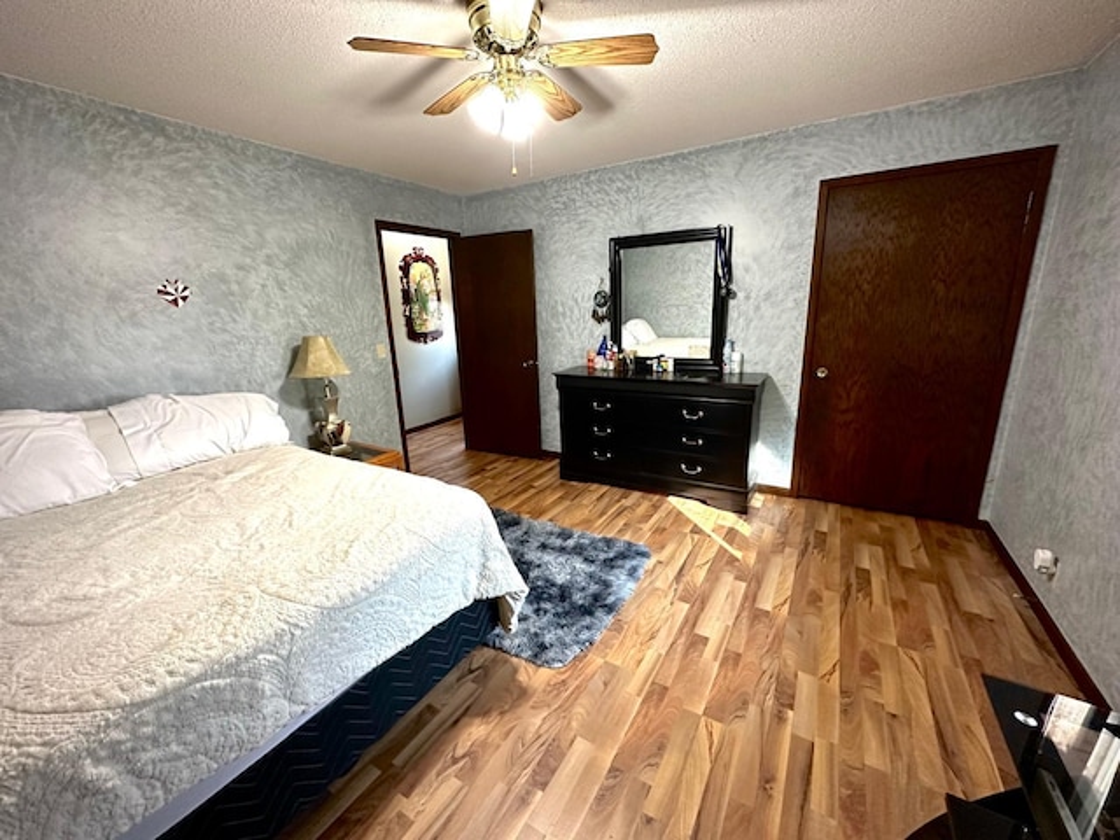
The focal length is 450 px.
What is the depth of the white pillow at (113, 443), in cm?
189.5
